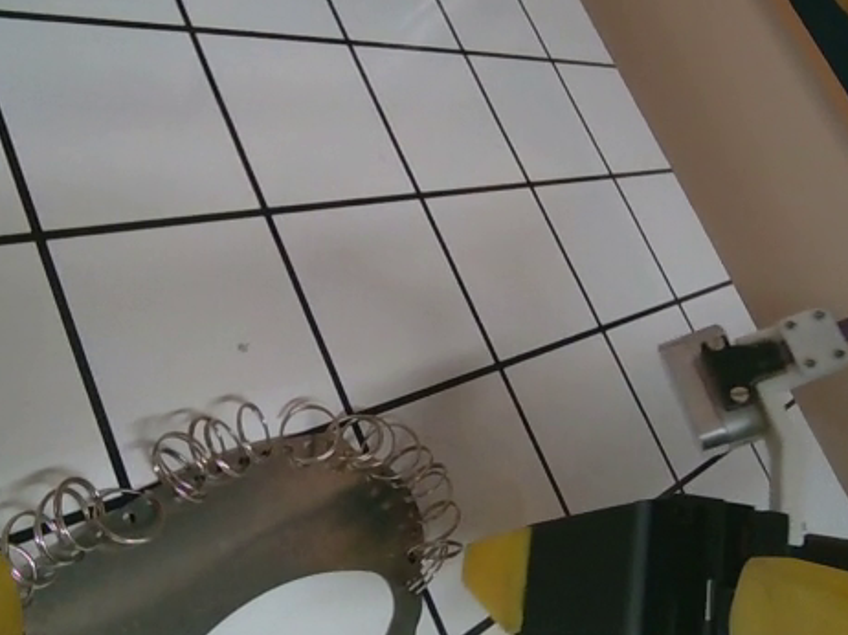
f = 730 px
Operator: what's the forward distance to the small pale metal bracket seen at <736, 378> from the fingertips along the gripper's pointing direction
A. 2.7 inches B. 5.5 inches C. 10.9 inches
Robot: B
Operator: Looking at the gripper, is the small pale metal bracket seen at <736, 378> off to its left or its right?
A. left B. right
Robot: B
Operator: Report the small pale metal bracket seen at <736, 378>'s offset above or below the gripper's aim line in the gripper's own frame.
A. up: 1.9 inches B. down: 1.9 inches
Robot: B
